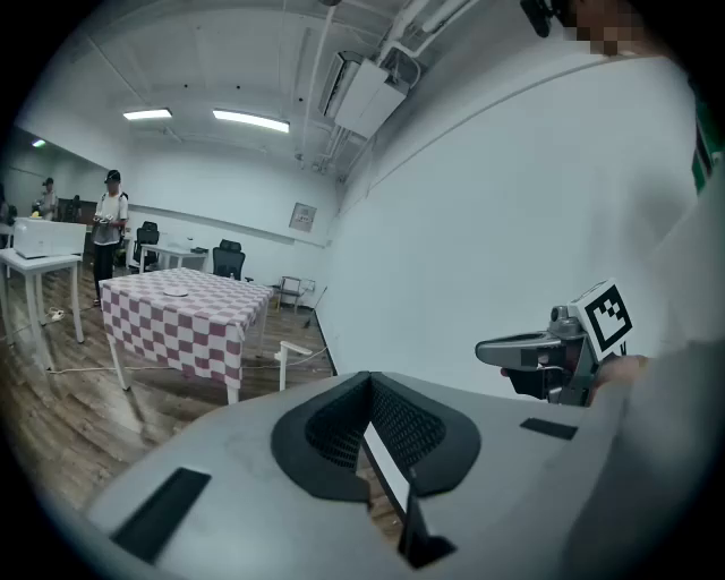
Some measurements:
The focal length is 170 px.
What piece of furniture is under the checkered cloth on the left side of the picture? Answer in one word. Table
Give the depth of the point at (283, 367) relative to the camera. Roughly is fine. Estimated at 0.6 m.
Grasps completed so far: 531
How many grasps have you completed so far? 531 grasps
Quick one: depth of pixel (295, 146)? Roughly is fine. About 2.6 m.
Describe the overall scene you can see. You are in a white-walled room with a wooden floor, ceiling lights and exposed pipes overhead. A table with a checkered cloth stands on the left, with office chairs, other white tables and a person in a cap behind it. On the right, someone's hand is near a grey device carrying a black-and-white square marker.
